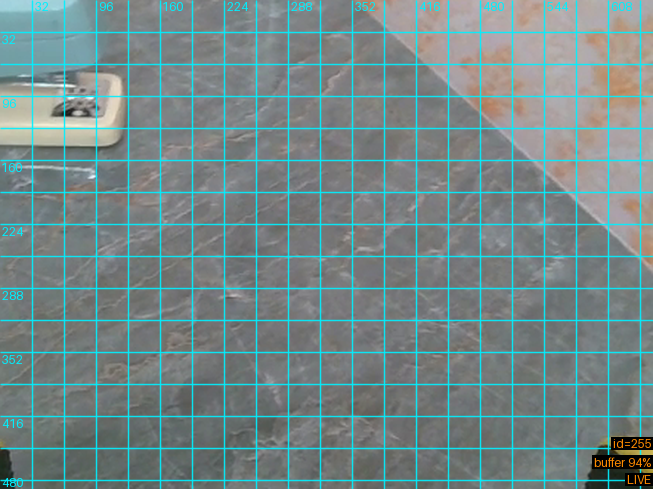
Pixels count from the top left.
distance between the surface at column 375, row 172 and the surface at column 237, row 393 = 0.126 metres
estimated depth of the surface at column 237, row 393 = 0.192 metres
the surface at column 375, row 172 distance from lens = 0.270 metres
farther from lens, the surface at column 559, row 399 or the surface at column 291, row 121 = the surface at column 291, row 121
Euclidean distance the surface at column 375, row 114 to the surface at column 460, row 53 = 0.134 metres
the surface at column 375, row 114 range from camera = 0.298 metres
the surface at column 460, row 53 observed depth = 0.396 metres
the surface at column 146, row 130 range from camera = 0.263 metres
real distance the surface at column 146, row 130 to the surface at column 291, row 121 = 0.069 metres
